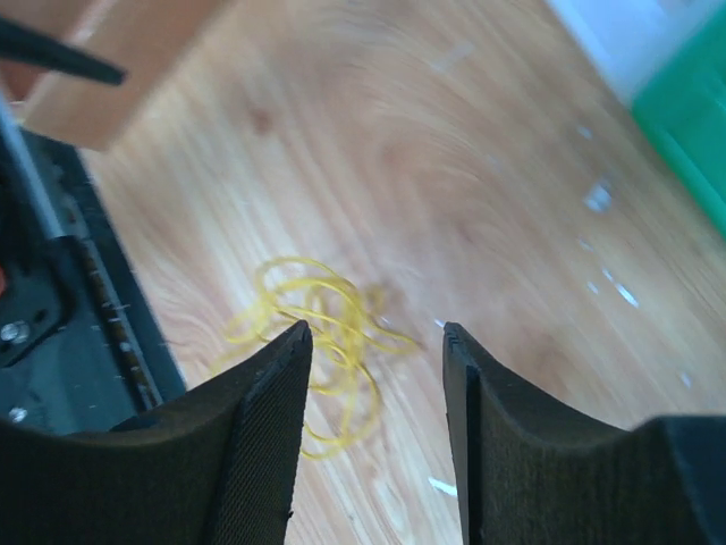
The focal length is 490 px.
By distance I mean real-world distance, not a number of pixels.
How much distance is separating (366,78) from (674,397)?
0.642ft

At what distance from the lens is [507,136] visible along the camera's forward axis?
0.691 ft

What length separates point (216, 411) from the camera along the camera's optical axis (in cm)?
8.0

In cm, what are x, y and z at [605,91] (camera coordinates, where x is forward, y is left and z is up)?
(19.5, -10.1, 7.6)

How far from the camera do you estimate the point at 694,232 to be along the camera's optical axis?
7.05 inches

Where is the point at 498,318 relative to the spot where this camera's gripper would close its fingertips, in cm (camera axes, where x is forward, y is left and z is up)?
(5.9, -5.4, -0.1)

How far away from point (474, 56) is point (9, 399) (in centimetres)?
34.4

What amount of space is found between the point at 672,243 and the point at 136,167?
285mm

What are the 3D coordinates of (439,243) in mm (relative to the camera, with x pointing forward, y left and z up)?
(221, -35, 13)

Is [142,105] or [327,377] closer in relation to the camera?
[327,377]

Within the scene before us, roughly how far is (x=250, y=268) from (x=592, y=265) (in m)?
0.17

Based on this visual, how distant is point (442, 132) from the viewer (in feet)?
0.73

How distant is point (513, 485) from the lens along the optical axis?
6.4 cm

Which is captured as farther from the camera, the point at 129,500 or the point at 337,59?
the point at 337,59

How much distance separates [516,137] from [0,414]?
353mm

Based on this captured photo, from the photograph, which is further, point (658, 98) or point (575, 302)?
point (575, 302)

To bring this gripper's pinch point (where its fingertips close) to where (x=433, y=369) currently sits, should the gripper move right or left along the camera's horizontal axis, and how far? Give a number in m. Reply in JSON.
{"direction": "right", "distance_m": 0.027}

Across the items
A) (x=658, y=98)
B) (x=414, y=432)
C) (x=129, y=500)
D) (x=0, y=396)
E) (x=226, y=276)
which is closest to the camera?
(x=129, y=500)

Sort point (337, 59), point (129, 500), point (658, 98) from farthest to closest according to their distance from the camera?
point (337, 59)
point (658, 98)
point (129, 500)

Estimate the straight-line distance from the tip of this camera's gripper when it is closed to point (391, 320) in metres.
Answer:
0.08

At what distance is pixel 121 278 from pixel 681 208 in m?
0.31

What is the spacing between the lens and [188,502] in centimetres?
6.5

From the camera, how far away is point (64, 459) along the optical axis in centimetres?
4.5

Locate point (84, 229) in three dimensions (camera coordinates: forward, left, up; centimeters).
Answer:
(34.0, 18.6, 2.9)

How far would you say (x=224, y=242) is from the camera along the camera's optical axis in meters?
0.27

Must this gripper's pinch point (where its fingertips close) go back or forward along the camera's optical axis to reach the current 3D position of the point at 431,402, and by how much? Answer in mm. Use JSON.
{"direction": "forward", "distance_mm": 69}

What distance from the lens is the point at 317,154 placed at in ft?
0.82
